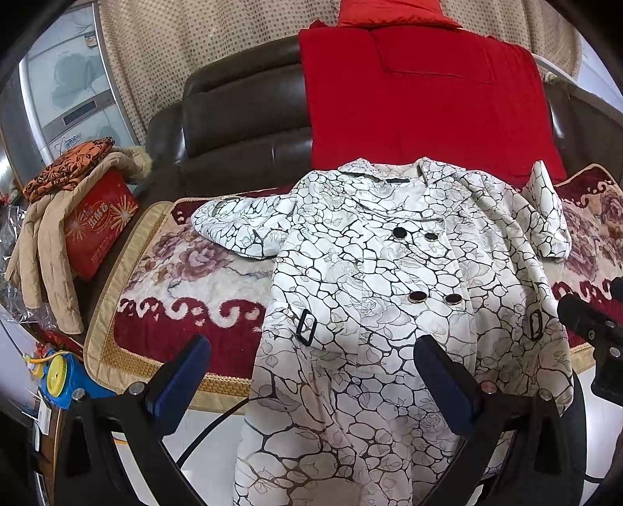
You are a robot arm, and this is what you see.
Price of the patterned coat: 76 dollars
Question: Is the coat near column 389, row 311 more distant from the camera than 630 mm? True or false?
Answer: false

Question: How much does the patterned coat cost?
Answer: 76 dollars

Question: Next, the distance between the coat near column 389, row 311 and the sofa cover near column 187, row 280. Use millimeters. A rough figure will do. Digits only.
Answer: 370

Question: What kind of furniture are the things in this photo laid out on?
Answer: They are laid out on a dark, leather-look sofa.

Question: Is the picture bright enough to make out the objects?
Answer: Yes, the scene is brightly lit and the main objects are clear.

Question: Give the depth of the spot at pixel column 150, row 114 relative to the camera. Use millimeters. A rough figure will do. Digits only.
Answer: 787

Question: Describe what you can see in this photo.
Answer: A white garment with a black crackle-like pattern and dark buttons is spread out in the middle, over a sofa with a floral cover and a red cloth. A beige garment, an orange and black patterned cloth and a red item with a gold starburst design are piled to the left. Black gripper arms reach in from the bottom and the right.

